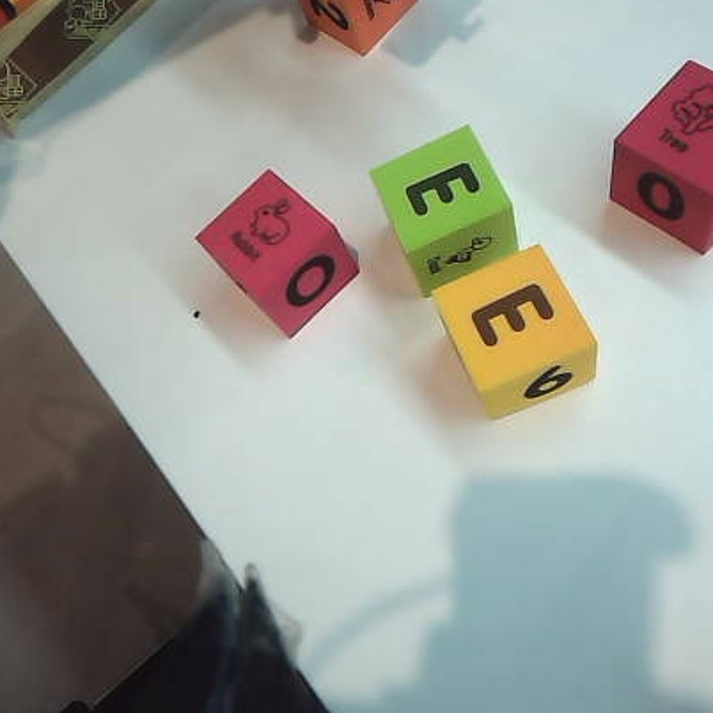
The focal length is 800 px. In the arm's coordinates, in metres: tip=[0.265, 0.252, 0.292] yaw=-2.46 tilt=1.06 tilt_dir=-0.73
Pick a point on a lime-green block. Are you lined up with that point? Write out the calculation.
Lime-green block: pixel (449, 208)
Where the gripper would land if lowered vertically: (473, 687)
Offset right in the picture ≈ 0.008 m (measured in the arm's xy plane; from this camera angle, the point appears left of the landing spot)
Offset up in the picture ≈ 0.188 m
Picture right, in the arm's axes = (cos(yaw), sin(yaw)) = (cos(-2.46), sin(-2.46)) = (-0.777, -0.630)
Picture up, in the arm's axes = (-sin(yaw), cos(yaw)) = (0.630, -0.777)
Move = offset right × picture right + offset up × picture up = 0.008 × (-0.777, -0.630) + 0.188 × (0.630, -0.777) = (0.112, -0.151) m
Target = tip + move = (0.265, 0.252) + (0.112, -0.151) = (0.377, 0.101) m
Length of the move = √(0.112² + (-0.151)²) = 0.188 m
Lined up (within 0.02 m)? 0.188 ≥ 0.02, so no
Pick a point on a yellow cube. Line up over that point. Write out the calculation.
Yellow cube: pixel (520, 332)
Where the gripper would land if lowered vertically: (473, 687)
Offset right in the picture ≈ 0.033 m
Offset up in the picture ≈ 0.126 m
Picture right, in the arm's axes = (cos(yaw), sin(yaw)) = (cos(-2.46), sin(-2.46)) = (-0.777, -0.630)
Picture up, in the arm's axes = (-sin(yaw), cos(yaw)) = (0.630, -0.777)
Move = offset right × picture right + offset up × picture up = 0.033 × (-0.777, -0.630) + 0.126 × (0.630, -0.777) = (0.054, -0.119) m
Target = tip + move = (0.265, 0.252) + (0.054, -0.119) = (0.319, 0.133) m
Length of the move = √(0.054² + (-0.119)²) = 0.131 m
Already lined up (within 0.02 m)? 0.131 ≥ 0.02, so no
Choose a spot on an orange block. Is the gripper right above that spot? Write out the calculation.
Orange block: pixel (346, 2)
Where the gripper would land if lowered vertically: (473, 687)
Offset right in the picture ≈ -0.039 m
Offset up in the picture ≈ 0.329 m
Picture right, in the arm's axes = (cos(yaw), sin(yaw)) = (cos(-2.46), sin(-2.46)) = (-0.777, -0.630)
Picture up, in the arm's axes = (-sin(yaw), cos(yaw)) = (0.630, -0.777)
Move = offset right × picture right + offset up × picture up = -0.039 × (-0.777, -0.630) + 0.329 × (0.630, -0.777) = (0.238, -0.231) m
Target = tip + move = (0.265, 0.252) + (0.238, -0.231) = (0.503, 0.021) m
Length of the move = √(0.238² + (-0.231)²) = 0.332 m
Lined up (within 0.02 m)? 0.332 ≥ 0.02, so no
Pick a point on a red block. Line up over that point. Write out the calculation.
Red block: pixel (697, 153)
Where the gripper would land if lowered vertically: (473, 687)
Offset right in the picture ≈ 0.111 m
Offset up in the picture ≈ 0.197 m
Picture right, in the arm's axes = (cos(yaw), sin(yaw)) = (cos(-2.46), sin(-2.46)) = (-0.777, -0.630)
Picture up, in the arm's axes = (-sin(yaw), cos(yaw)) = (0.630, -0.777)
Move = offset right × picture right + offset up × picture up = 0.111 × (-0.777, -0.630) + 0.197 × (0.630, -0.777) = (0.038, -0.223) m
Target = tip + move = (0.265, 0.252) + (0.038, -0.223) = (0.303, 0.029) m
Length of the move = √(0.038² + (-0.223)²) = 0.226 m
Already lined up (within 0.02 m)? 0.226 ≥ 0.02, so no
